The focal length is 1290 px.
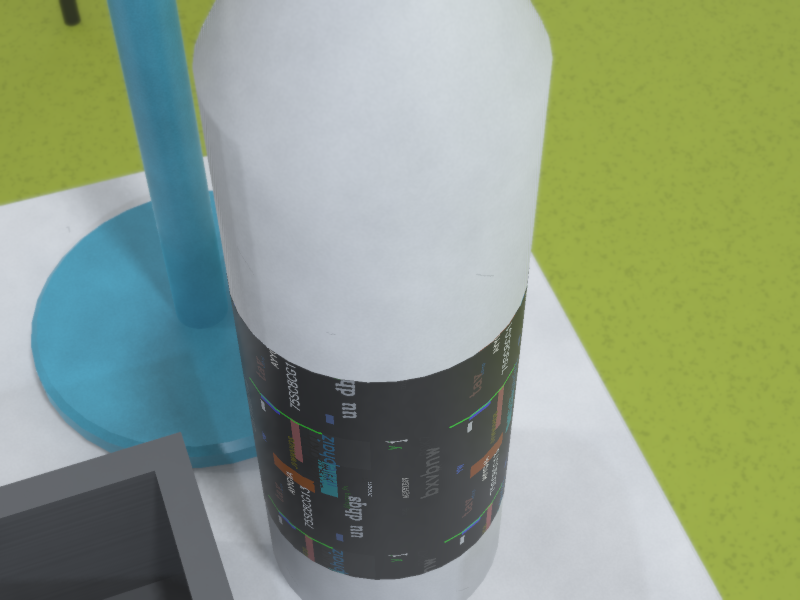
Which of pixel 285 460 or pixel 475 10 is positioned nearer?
pixel 475 10

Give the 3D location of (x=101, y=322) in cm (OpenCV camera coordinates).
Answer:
(-12.5, 0.9, 54.2)

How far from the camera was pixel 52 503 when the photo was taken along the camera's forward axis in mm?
419

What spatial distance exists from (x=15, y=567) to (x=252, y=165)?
0.209 m

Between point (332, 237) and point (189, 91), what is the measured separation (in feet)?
0.546

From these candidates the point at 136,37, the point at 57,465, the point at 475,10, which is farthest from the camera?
the point at 57,465

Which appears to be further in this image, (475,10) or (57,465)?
(57,465)

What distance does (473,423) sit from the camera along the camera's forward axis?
383mm

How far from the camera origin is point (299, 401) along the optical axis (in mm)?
367

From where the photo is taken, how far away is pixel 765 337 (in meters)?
1.739

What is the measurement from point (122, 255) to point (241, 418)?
104 millimetres

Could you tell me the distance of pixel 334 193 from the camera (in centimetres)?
29.4

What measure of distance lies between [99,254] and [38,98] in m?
1.573

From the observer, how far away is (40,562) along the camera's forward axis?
44.2 cm

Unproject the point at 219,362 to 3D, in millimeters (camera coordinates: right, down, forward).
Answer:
(-74, 26, 529)

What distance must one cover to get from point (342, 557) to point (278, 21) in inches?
8.22

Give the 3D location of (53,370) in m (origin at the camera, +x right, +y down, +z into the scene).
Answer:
(-0.141, 0.029, 0.527)

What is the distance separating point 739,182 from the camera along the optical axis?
1923mm

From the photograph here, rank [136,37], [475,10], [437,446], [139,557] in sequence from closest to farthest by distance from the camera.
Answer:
[475,10]
[437,446]
[136,37]
[139,557]

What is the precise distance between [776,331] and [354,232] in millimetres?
1534

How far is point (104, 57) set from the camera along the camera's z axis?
2108 millimetres

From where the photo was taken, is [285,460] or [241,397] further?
[241,397]

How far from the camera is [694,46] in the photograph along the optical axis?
211.9 cm
